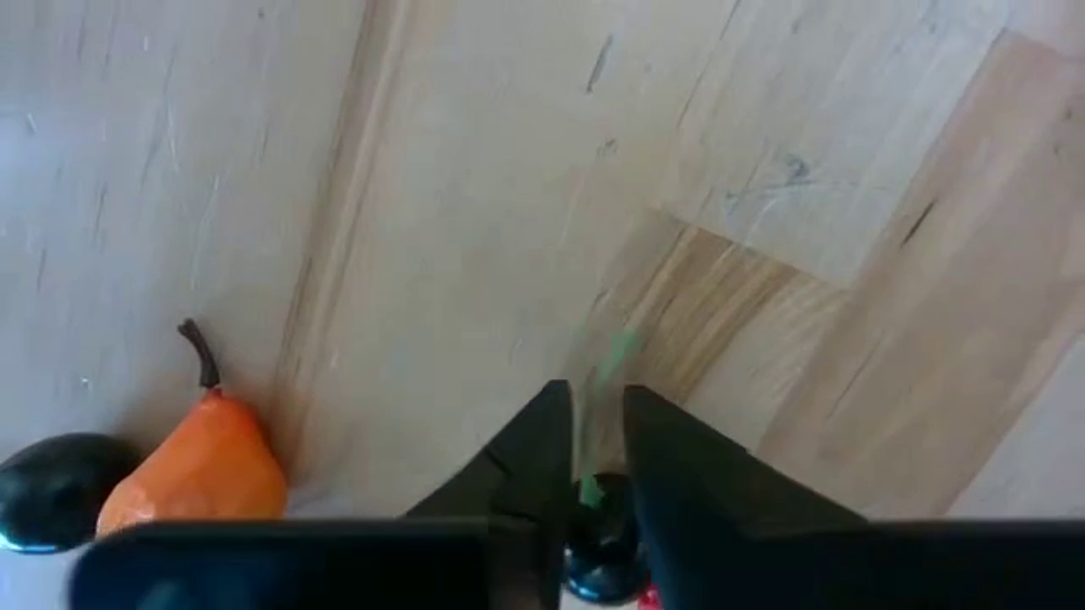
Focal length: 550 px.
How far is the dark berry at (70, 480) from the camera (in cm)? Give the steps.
Actual span ≈ 2.3 cm
Edge pixels: (70, 434), (70, 548)
Span in pixels = 548 − 434 = 114 px
Depth = focal length × actual span ÷ span in pixels = 550 × 2.3 ÷ 114 = 11.1 cm
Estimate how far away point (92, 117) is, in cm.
10.3
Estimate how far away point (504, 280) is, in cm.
10.6
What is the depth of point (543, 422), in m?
0.09
